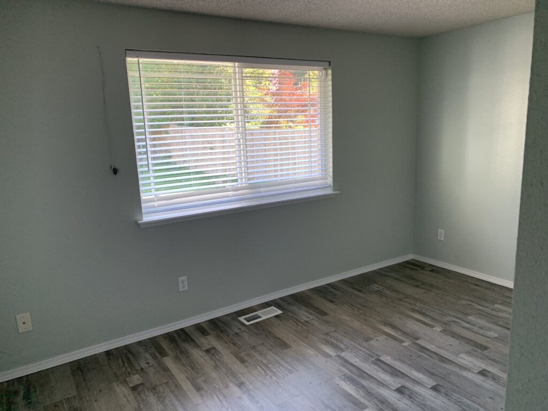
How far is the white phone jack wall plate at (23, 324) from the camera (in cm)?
242.5
